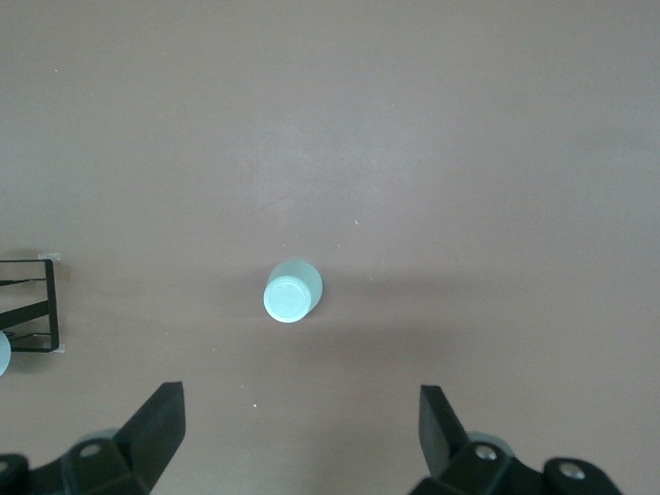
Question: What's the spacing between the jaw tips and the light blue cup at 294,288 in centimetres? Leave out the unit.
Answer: 30.5

